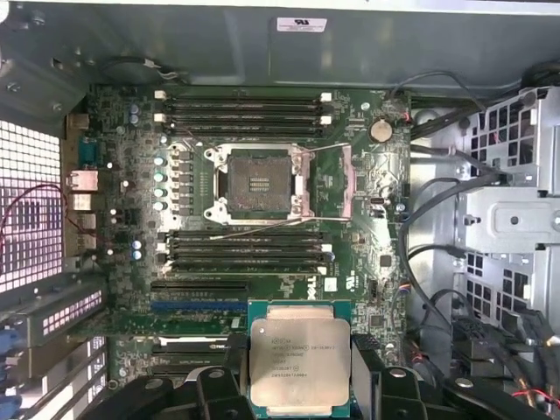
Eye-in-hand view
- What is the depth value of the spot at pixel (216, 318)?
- ~0.292 m.
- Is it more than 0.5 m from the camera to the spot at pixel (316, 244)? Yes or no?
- No.
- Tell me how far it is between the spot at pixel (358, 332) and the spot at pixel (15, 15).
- ~0.345 m.
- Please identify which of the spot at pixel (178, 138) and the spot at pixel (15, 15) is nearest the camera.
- The spot at pixel (15, 15).
